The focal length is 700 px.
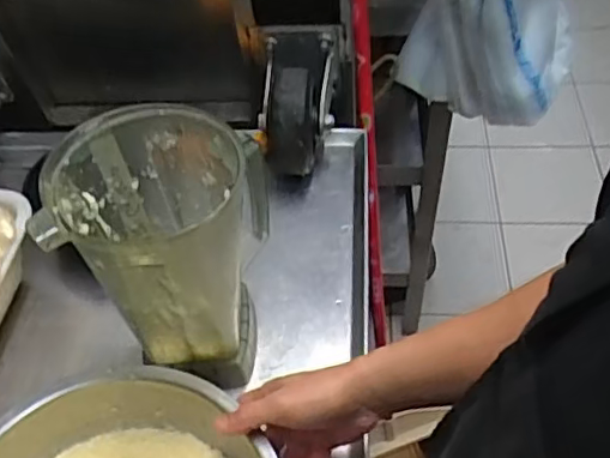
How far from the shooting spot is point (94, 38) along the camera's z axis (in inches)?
41.60

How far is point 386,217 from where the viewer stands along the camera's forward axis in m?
1.681

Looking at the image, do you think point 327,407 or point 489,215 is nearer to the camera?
point 327,407

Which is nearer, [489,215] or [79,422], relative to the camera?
[79,422]

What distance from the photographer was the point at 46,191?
1.721ft

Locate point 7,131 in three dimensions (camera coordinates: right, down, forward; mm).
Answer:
(-407, -134, 952)

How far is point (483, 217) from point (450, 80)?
997mm

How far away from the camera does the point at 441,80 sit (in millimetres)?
1037

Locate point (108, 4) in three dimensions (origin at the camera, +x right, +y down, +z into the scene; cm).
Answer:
(-25.7, -29.4, 91.2)

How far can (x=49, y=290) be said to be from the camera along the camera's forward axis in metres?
0.803

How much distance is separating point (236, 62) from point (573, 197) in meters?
1.207

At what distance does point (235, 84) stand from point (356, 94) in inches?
10.02

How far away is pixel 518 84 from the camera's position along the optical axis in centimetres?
101.8

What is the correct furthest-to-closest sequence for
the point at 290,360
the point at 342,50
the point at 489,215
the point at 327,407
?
1. the point at 489,215
2. the point at 342,50
3. the point at 290,360
4. the point at 327,407

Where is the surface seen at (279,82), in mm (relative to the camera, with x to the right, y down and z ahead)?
(-29, -168, 800)

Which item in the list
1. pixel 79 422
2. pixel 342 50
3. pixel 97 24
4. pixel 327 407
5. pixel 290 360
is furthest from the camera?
pixel 97 24

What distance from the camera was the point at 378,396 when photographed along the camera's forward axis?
1.857ft

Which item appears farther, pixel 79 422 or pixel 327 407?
pixel 79 422

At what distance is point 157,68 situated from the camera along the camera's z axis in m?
1.174

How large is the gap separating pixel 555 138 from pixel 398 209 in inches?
28.00

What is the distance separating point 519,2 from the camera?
0.928 m

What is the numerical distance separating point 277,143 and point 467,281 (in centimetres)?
130.2

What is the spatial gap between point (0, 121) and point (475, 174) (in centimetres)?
140.1
